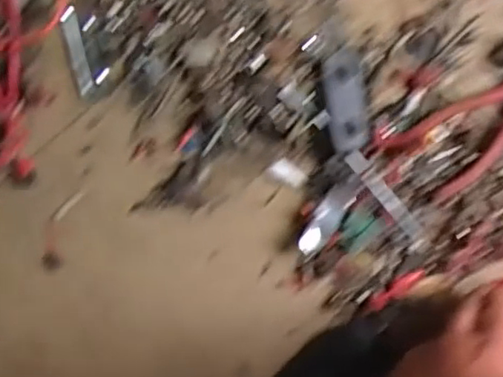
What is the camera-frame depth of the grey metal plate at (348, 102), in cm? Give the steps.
Opposite edges: (338, 51), (354, 150)
True size across the view ~ 8.1 cm
Size in the image = sqrt((354 - 338)**2 + (150 - 51)**2) = 100 px
Focal length ~ 590 px
Distance from the camera = focal length * true size / size in the image = 590 * 8.1 / 100 = 47.8 cm
